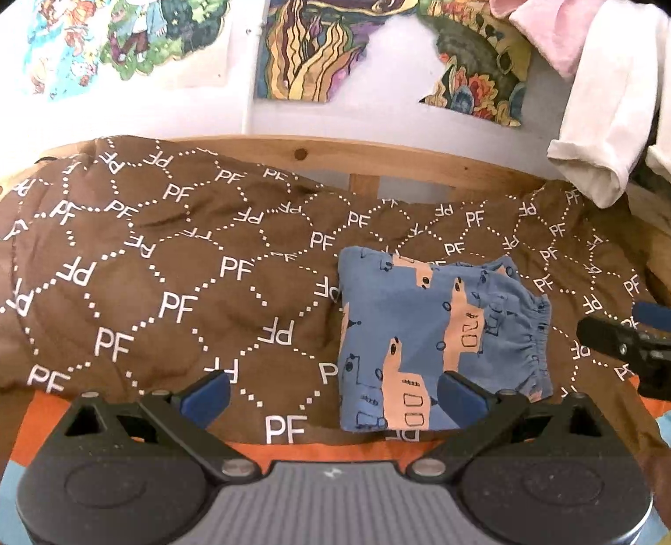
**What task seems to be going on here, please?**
Picking up or folding clothing

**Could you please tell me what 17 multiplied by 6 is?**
102

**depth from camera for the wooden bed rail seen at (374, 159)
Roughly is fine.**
around 50 cm

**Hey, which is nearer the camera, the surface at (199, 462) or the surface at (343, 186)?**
the surface at (199, 462)

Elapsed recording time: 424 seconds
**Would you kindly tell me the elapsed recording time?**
424 seconds

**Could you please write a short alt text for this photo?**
A robot gripper reaches toward blue patterned clothing lying on brown lettered fabric on a bed.

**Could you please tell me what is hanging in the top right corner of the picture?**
Light-coloured cloth items, white and pink

